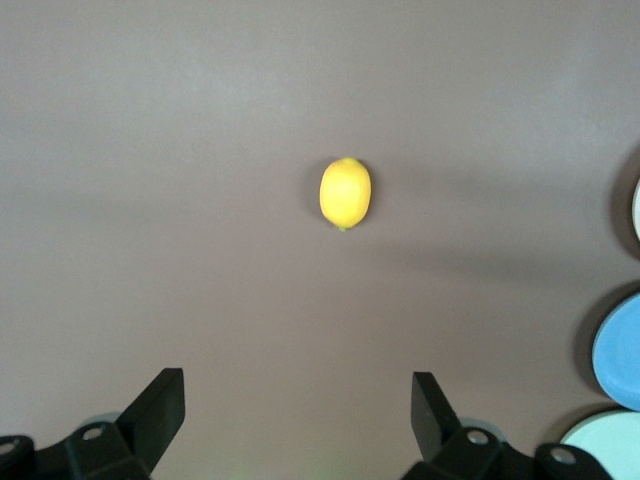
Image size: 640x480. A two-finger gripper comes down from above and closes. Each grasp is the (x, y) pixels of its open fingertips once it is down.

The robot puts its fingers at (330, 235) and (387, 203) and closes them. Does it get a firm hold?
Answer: No

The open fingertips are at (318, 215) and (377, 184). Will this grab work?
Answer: Yes

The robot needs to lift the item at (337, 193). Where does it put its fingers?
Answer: [[312, 192], [377, 198]]

